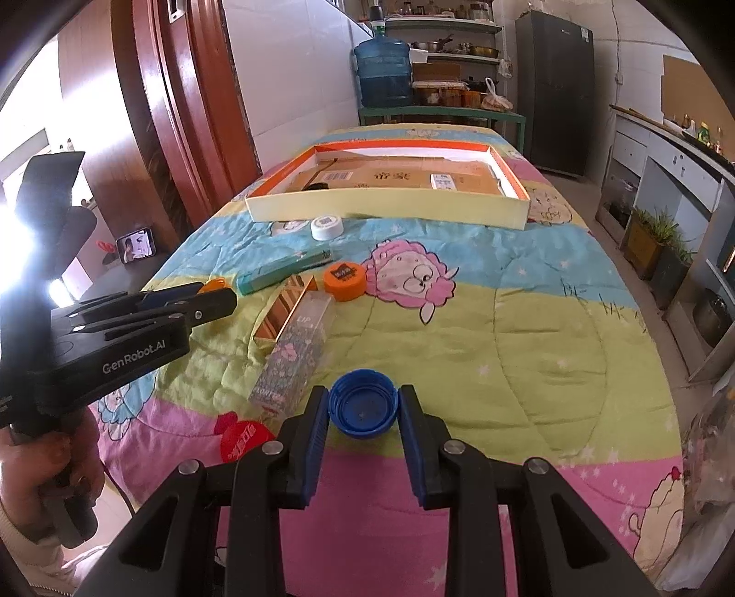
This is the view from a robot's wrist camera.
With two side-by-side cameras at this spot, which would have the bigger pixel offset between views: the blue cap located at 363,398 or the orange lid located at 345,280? The blue cap
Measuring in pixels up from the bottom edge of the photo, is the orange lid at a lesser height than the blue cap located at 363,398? No
